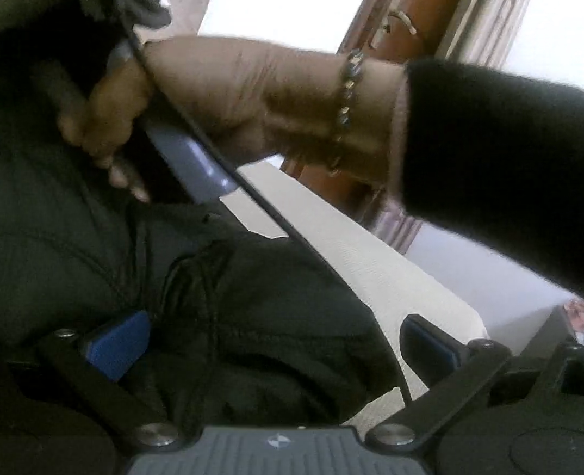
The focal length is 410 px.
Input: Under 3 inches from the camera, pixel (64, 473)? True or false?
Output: True
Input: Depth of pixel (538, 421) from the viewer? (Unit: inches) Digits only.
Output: 2.3
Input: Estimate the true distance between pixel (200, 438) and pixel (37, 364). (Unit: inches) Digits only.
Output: 1.9
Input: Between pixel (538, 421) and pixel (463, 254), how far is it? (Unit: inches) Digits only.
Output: 68.2
